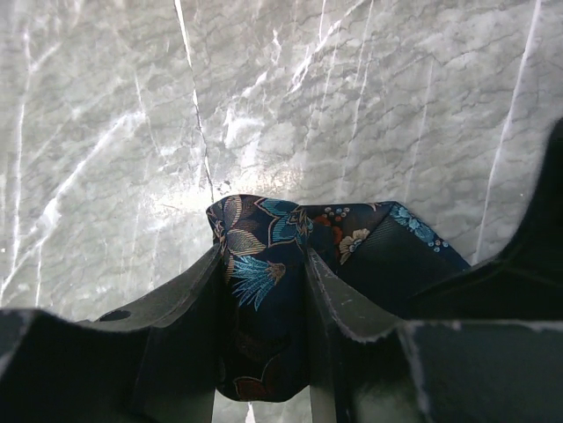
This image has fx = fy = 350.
**At what distance from the camera does the point at x=186, y=177 appear? No need to be exact.**
206 millimetres.

**Quick one: how much further out is the point at x=141, y=221 than the point at x=462, y=124? No need to be exact.**
36 millimetres.

**the depth at the point at x=467, y=129? No need to be exact.**
176 millimetres.

**Camera-to-point at x=133, y=315 range? No need to be exact.**
76 millimetres.

**depth from camera for the point at x=276, y=127
No need to be exact.**
195 millimetres.

**Report the depth value at the point at x=539, y=32. No need to be exact.**
169 millimetres.

